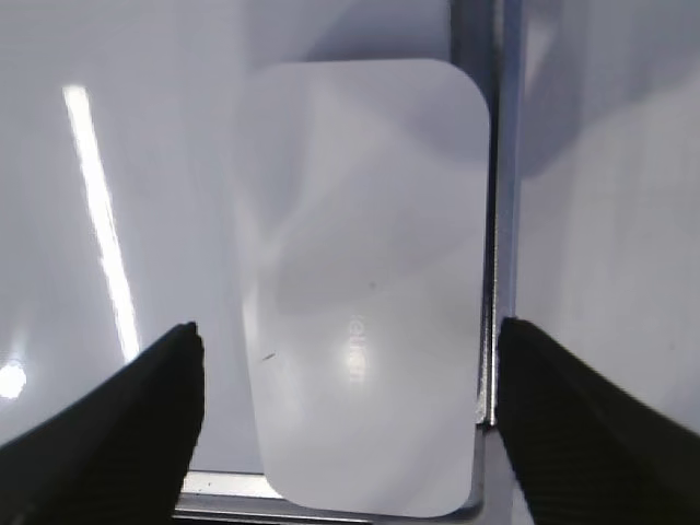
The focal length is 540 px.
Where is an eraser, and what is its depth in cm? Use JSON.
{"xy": [361, 264], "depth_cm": 13.7}
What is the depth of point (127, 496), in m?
0.08
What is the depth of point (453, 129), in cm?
12.4
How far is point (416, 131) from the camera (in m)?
0.13
